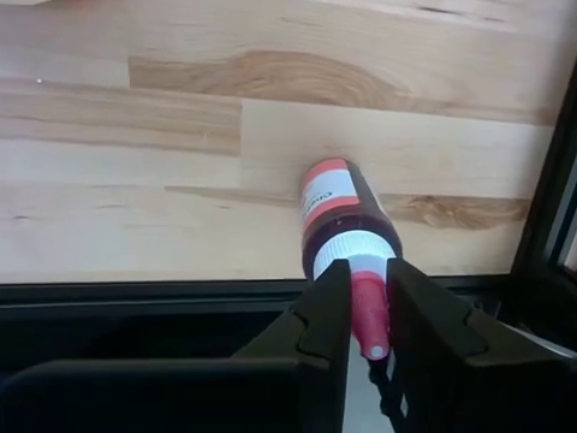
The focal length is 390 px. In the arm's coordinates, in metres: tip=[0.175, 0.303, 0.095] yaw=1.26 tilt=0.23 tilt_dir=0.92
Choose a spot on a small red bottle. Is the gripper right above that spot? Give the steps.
Small red bottle: pixel (332, 217)
Where the gripper would land: (365, 258)
Gap right in the picture: about -0.006 m
Gap up in the picture: about 0.006 m
Picture right, in the arm's axes = (cos(yaw), sin(yaw)) = (cos(1.26), sin(1.26)) = (0.306, 0.952)
Picture up, in the arm's axes = (-sin(yaw), cos(yaw)) = (-0.952, 0.306)
Move = gap right * picture right + gap up * picture up = -0.006 * (0.306, 0.952) + 0.006 * (-0.952, 0.306) = (-0.008, -0.004) m
New position = tip + move = (0.175, 0.303) + (-0.008, -0.004) = (0.167, 0.299) m
Length of the move = sqrt((-0.008)^2 + (-0.004)^2) = 0.009 m
Lined up (within 0.02 m)? 0.009 < 0.02, so yes
